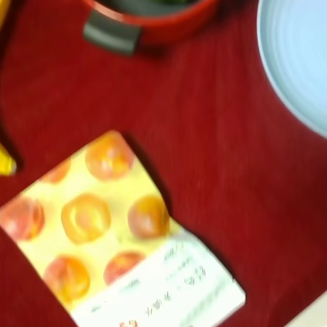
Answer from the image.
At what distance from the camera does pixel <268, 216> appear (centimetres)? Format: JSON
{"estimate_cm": 42.7}
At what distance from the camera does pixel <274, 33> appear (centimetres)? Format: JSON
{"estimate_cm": 42.9}
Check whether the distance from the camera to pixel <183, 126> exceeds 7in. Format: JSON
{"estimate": true}
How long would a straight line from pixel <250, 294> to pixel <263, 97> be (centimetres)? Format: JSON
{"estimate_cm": 18.0}
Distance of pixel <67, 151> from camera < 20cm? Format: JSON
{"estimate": false}
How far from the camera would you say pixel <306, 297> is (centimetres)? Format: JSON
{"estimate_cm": 42.5}
